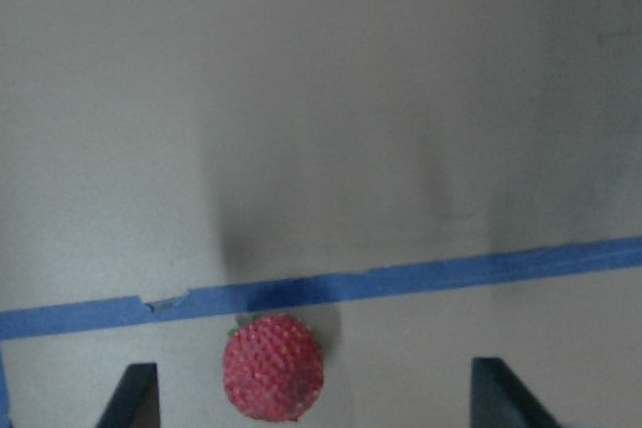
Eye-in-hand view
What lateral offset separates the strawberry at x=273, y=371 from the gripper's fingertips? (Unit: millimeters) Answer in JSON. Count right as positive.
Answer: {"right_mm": -11}
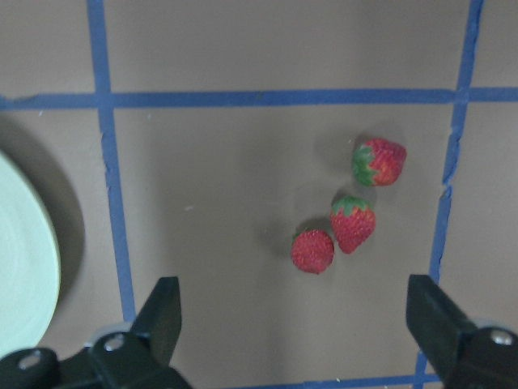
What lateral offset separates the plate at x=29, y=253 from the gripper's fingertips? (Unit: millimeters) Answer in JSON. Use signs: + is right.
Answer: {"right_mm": -173}
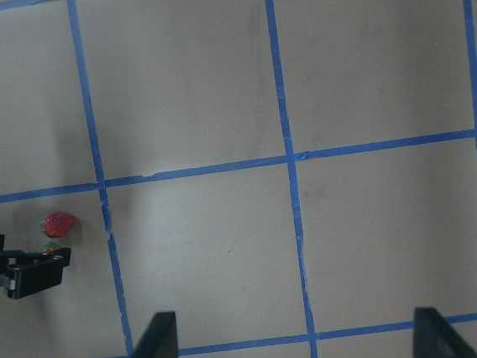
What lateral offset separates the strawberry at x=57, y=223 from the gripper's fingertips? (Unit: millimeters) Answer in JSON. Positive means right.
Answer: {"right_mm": -268}
